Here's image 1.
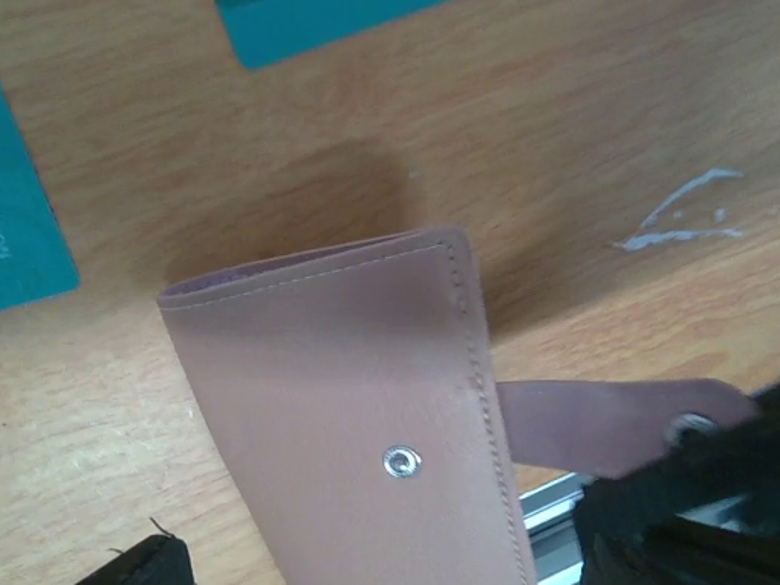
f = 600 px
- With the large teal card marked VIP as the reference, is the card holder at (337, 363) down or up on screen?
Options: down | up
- down
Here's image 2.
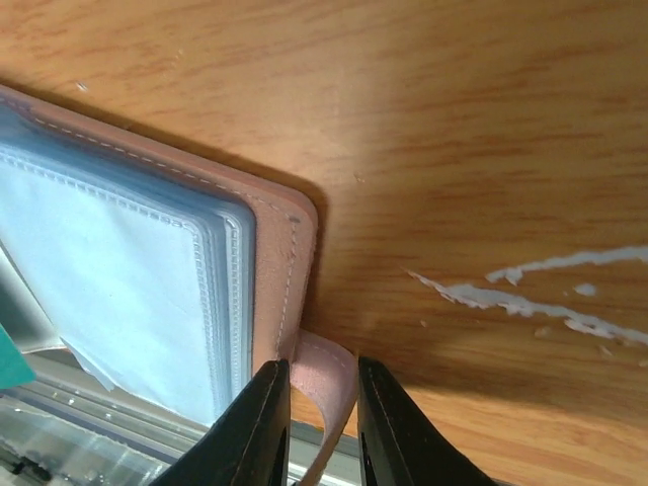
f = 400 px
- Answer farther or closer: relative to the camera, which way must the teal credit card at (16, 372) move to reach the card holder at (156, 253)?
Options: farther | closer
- closer
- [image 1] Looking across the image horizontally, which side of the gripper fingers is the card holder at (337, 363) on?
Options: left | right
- left
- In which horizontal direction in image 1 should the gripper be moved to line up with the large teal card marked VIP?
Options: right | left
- left
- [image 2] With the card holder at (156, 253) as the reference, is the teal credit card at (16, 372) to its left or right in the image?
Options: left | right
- left
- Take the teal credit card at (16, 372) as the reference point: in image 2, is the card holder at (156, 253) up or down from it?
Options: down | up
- up
